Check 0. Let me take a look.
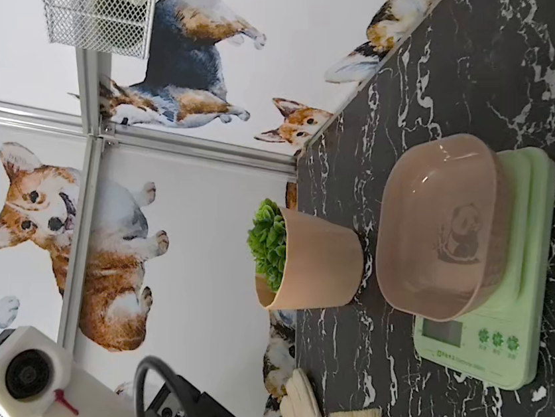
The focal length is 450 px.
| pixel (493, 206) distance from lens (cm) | 34.6 |
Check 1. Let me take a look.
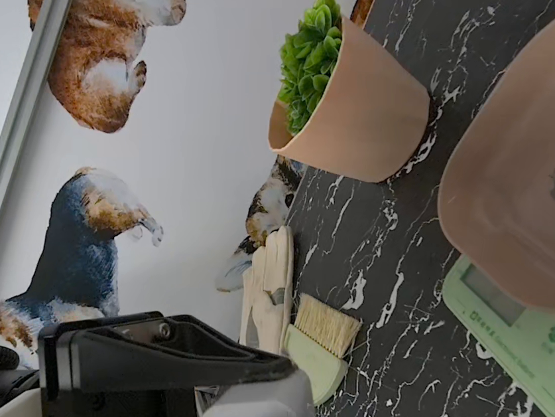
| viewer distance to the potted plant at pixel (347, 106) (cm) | 41.8 |
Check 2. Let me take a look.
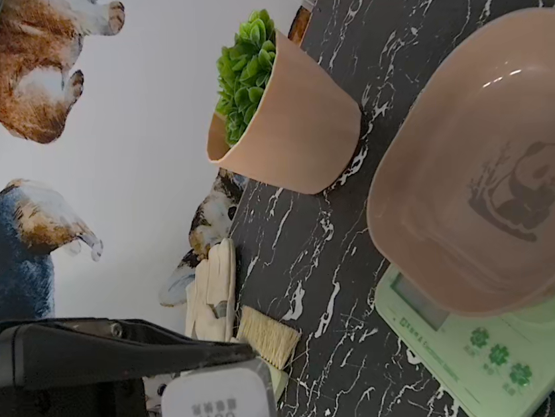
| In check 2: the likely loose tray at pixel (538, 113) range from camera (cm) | 27.2 |
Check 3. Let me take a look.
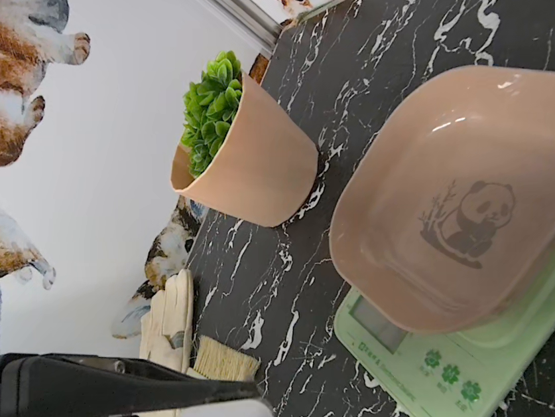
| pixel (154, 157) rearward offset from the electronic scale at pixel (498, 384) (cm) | 46.3 |
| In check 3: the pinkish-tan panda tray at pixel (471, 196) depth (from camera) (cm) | 29.6 |
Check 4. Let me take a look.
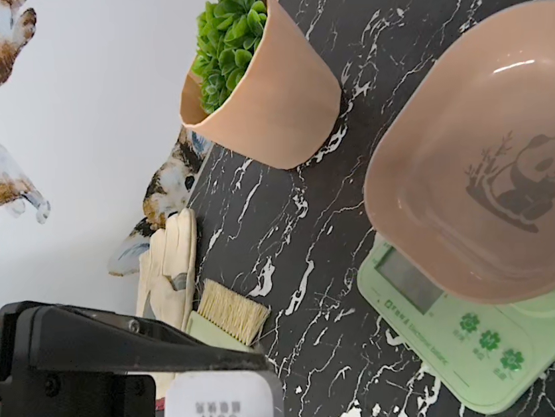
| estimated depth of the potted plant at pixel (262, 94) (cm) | 39.5 |
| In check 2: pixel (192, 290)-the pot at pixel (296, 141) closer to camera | pot at pixel (296, 141) |
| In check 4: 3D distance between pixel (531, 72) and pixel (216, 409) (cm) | 26.8 |
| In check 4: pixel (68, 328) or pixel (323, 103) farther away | pixel (323, 103) |
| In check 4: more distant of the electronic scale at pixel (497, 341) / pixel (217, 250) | pixel (217, 250) |
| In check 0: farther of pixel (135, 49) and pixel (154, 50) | pixel (154, 50) |
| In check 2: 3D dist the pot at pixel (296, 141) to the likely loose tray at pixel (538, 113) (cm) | 20.7 |
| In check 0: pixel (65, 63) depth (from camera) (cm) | 71.0 |
